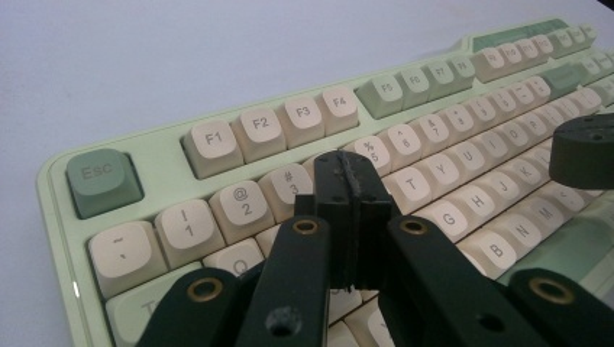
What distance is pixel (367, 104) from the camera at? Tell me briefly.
From the viewpoint of this photo, pixel (367, 104) is 15.1 cm away.

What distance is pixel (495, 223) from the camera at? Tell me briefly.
From the viewpoint of this photo, pixel (495, 223) is 13.2 cm away.

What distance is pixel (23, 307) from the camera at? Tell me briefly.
From the viewpoint of this photo, pixel (23, 307) is 10.7 cm away.

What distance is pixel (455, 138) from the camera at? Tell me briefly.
From the viewpoint of this photo, pixel (455, 138) is 15.1 cm away.

